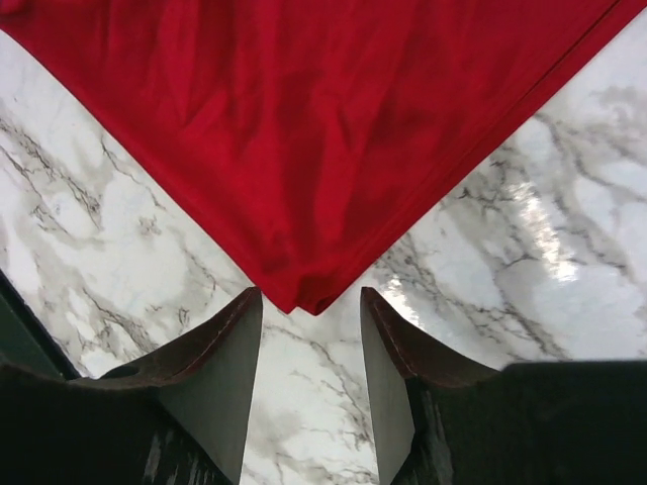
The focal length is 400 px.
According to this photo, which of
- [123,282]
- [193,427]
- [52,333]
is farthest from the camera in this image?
[52,333]

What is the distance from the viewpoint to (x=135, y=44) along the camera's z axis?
0.203 m

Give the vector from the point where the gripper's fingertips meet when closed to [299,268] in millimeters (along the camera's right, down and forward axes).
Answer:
(-8, -7, 66)

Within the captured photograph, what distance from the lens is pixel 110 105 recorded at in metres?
0.219

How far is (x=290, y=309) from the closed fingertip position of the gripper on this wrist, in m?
0.070

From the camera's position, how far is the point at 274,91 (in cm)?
19.1

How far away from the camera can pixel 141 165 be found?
0.222 m

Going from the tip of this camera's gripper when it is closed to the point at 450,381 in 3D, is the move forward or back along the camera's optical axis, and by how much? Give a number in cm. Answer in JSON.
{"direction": "back", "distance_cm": 8.4}

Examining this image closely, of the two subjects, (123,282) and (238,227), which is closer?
(238,227)

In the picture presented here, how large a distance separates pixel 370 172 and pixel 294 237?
0.054 metres

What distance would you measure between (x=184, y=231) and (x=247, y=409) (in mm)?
143

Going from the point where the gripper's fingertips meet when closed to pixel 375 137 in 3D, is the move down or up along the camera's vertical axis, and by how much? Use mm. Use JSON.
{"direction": "up", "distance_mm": 70}

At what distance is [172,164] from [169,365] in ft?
0.544

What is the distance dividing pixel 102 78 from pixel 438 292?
21.4cm

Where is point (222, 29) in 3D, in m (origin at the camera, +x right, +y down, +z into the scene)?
(-0.049, -0.103, 0.188)

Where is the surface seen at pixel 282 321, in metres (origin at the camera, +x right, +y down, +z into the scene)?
(-0.026, 0.046, 0.237)

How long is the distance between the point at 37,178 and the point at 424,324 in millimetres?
258

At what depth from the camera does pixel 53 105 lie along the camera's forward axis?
233 millimetres

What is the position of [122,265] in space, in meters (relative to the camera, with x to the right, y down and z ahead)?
(-0.133, 0.013, 0.258)

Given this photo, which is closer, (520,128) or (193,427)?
(193,427)

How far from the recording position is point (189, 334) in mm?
99

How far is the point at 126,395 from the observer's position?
1.95 inches

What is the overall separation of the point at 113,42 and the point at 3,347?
10.70 inches

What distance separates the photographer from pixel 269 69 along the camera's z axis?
0.188 meters

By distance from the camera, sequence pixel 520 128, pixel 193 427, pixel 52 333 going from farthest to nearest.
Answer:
pixel 52 333 → pixel 520 128 → pixel 193 427

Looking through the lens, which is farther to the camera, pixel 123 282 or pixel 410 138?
pixel 123 282

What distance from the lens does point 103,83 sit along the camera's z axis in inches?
8.50
